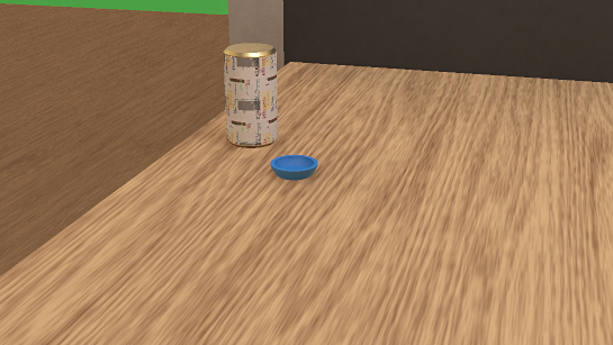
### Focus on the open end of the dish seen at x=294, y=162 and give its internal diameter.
about 0.046 metres

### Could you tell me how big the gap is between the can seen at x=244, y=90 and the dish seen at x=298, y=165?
about 0.070 metres

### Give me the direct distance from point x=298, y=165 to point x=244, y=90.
about 0.120 metres

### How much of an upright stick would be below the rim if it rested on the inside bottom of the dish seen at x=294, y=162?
about 0.010 metres

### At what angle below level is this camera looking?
about 21°

